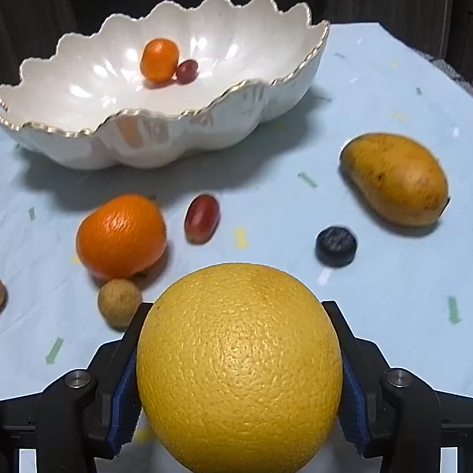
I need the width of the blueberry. 20 millimeters
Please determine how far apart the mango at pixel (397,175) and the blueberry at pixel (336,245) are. 48 millimeters
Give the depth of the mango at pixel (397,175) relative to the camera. 167 millimeters
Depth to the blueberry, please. 167 millimeters
